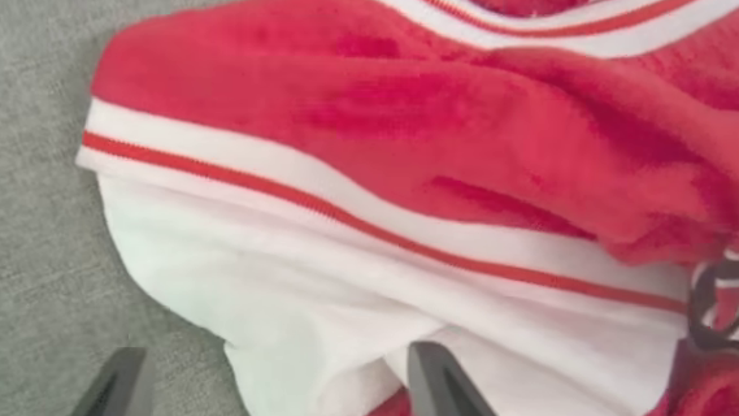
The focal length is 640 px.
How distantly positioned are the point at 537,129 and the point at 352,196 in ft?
0.13

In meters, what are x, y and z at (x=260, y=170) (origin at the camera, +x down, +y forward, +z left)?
(-0.008, 0.138, 0.024)

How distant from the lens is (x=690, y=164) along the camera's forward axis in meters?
0.13

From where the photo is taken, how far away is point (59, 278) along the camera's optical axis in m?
0.14

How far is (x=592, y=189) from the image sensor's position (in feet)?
0.43

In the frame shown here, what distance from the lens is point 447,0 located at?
0.16 m

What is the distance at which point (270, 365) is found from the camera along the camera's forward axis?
137mm

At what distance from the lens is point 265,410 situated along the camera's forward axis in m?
0.14

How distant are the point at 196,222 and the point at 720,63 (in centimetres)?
12.0

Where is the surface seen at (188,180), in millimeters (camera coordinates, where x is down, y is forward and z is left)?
(-6, 136, 39)

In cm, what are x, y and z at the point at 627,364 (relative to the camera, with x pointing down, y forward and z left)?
(3.7, 15.3, -6.0)

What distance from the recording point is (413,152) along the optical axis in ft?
0.44

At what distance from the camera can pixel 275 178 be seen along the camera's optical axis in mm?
138

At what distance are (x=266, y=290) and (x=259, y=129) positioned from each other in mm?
35

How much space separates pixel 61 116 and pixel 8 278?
40mm

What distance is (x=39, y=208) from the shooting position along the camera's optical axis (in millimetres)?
137

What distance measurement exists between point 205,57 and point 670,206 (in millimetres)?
99

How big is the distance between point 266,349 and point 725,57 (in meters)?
0.12
